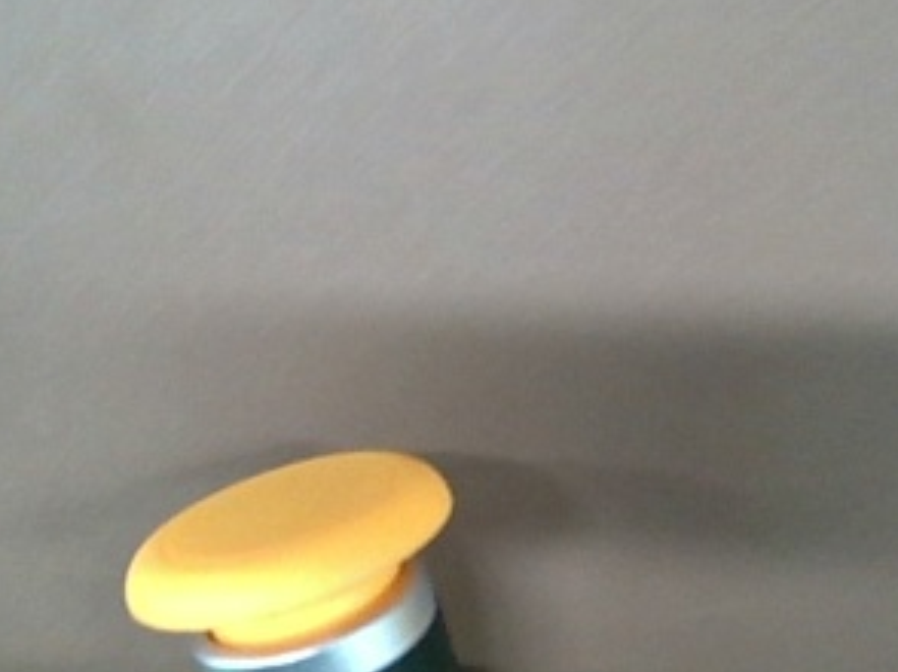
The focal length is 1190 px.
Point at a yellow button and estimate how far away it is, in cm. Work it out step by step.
Position in the image: (291, 557)
Opposite edges: (132, 610), (451, 504)
Apparent span = sqrt((451 - 132)^2 + (610 - 504)^2) = 336 px
Physical span: about 3.9 cm
Depth = focal length * physical span / apparent span = 1190 * 3.9 / 336 = 13.8 cm
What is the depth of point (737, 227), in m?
0.159
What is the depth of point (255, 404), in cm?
16.6
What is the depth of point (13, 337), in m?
0.167
